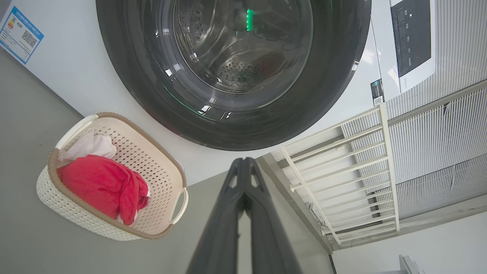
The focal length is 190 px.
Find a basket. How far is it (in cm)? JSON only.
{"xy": [141, 154], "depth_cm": 52.6}
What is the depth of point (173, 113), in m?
0.425
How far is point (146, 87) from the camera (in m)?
0.390
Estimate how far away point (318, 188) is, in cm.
215.9
